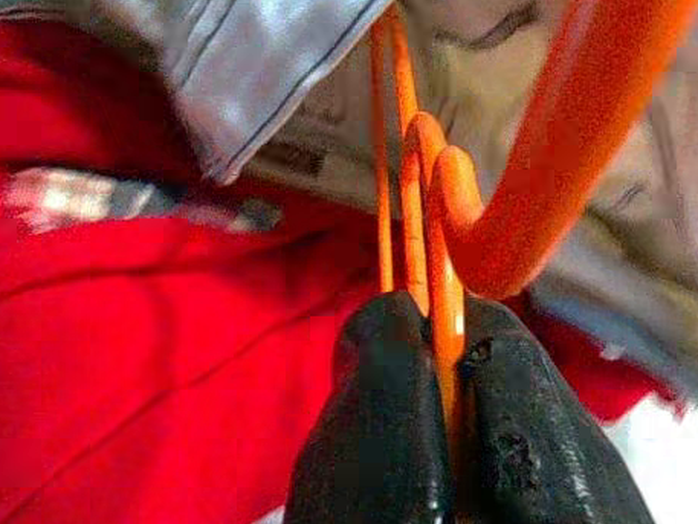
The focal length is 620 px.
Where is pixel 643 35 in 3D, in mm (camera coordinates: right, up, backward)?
(24, 19, -49)

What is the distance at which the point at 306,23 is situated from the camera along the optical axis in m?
0.146

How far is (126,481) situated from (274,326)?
2.87 inches

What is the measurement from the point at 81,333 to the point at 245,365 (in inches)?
2.00

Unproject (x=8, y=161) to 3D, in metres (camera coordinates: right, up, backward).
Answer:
(-0.104, 0.031, -0.194)

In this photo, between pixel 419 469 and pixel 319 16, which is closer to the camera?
pixel 419 469

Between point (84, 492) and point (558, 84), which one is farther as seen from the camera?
point (84, 492)

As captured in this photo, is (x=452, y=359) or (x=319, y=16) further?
(x=319, y=16)

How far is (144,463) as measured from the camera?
167 millimetres

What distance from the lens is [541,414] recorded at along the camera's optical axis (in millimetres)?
63

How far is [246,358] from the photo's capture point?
205 mm

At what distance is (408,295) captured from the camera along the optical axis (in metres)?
0.084

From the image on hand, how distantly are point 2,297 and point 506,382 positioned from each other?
15.2 centimetres

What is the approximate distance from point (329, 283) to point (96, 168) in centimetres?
9.1

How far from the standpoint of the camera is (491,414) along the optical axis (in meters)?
0.065

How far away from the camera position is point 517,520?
5.9 cm

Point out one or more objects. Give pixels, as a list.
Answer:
- hanger (565, 101)

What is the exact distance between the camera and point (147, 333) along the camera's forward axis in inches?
7.40
